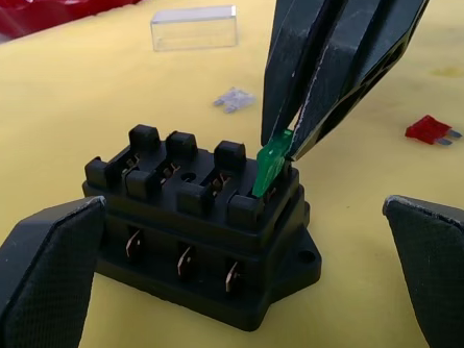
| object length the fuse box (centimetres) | 8.0 |
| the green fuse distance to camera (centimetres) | 11.3 |
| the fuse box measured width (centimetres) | 5.3 |
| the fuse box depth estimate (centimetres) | 11.9 |
